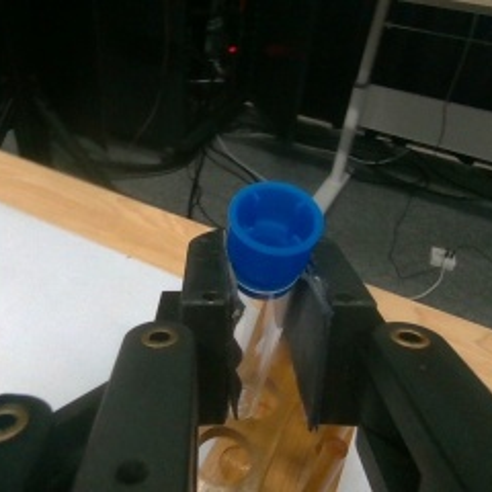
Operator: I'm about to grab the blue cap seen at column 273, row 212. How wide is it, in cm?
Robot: 1.5
